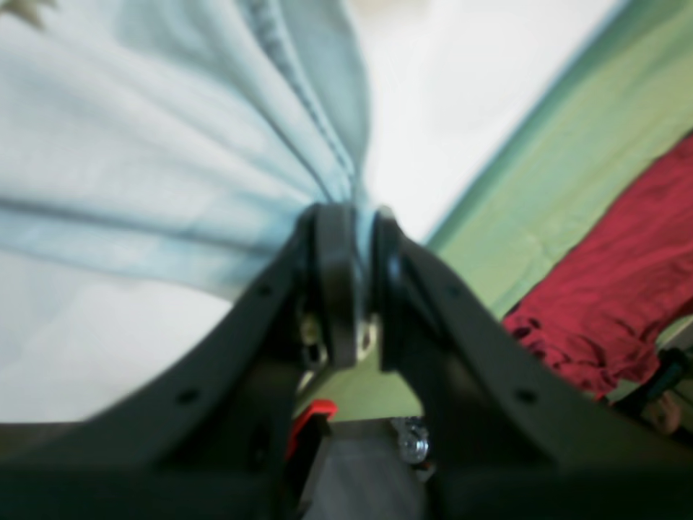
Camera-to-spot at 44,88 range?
121mm
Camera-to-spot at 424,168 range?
231mm
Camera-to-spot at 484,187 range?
260mm
